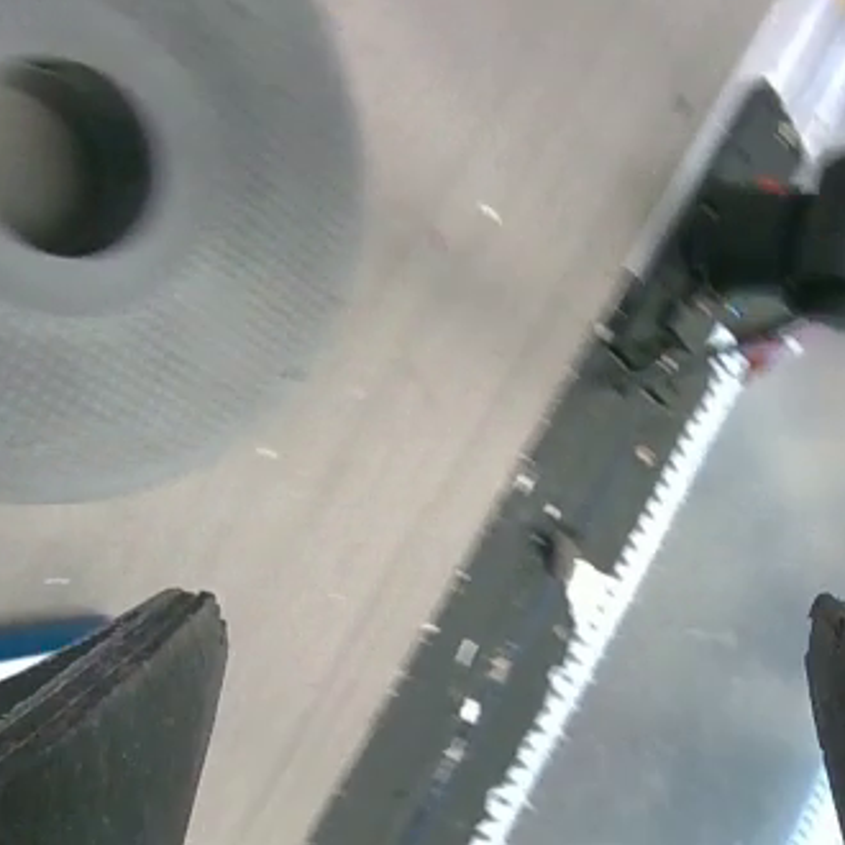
What is the fingertip distance to the dark grey perforated spool near (1, 367)? Use a full sentence.
The dark grey perforated spool near (1, 367) sits 20.4 centimeters from the gripper's fingertips.
